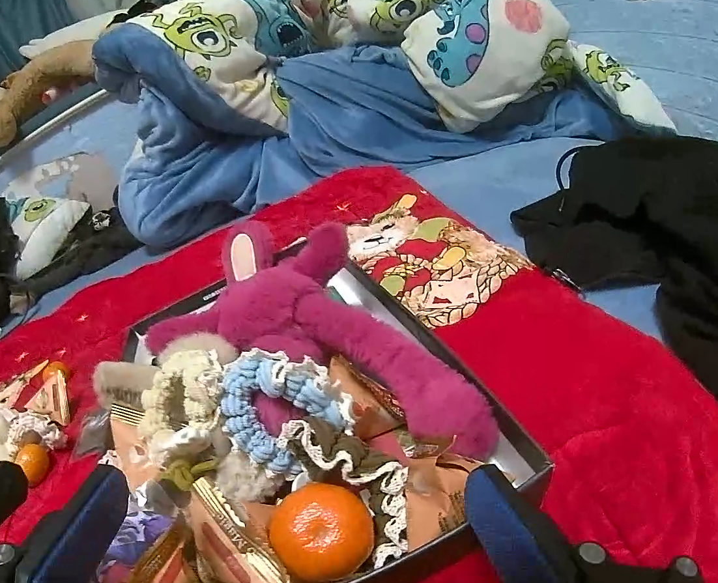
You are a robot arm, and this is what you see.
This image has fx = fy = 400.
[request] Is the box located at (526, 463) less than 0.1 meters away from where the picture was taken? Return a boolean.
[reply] false
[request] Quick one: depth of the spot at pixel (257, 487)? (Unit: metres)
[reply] About 0.160 meters.
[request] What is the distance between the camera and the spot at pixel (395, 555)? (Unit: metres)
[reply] 0.124 meters, roughly.
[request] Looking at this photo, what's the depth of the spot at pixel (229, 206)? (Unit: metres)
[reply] 0.776 meters from the camera.
